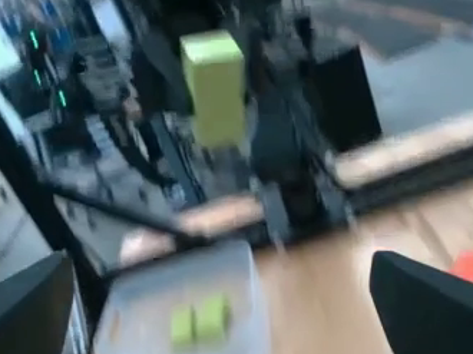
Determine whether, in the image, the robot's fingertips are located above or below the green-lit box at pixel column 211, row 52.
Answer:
Below.
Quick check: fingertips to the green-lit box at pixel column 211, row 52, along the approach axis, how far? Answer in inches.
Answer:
About 7.0 in.
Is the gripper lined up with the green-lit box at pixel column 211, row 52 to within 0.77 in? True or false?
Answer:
False.
